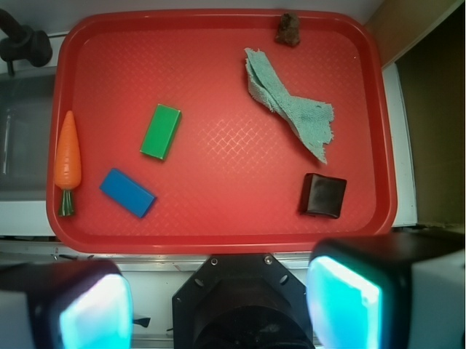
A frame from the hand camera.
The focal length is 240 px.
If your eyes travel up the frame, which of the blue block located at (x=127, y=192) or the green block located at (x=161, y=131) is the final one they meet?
The green block

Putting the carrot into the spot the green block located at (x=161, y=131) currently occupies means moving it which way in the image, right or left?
Right

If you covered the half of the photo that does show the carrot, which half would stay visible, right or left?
Right

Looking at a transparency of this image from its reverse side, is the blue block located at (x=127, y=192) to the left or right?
Right

